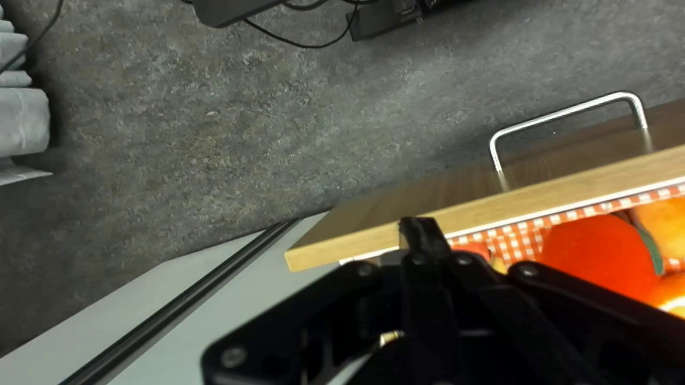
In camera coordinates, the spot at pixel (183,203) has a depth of 146.6 centimeters.
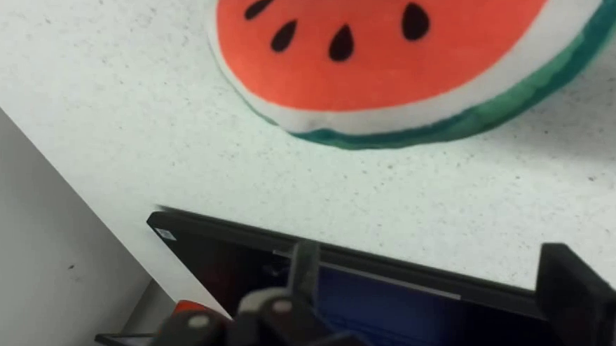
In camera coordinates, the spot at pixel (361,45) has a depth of 14.4 centimeters.
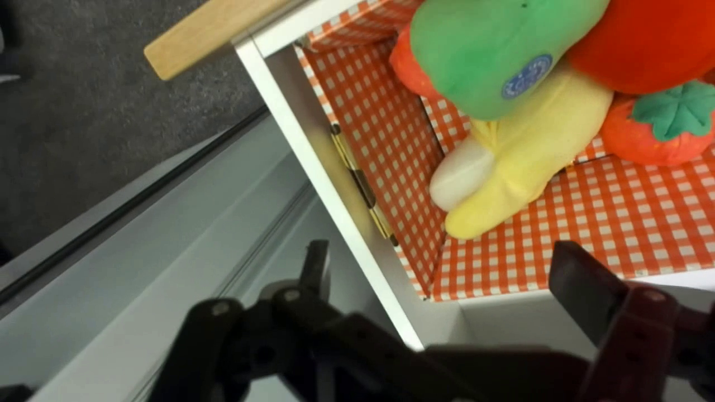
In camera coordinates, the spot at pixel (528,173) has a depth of 24.6 centimeters.
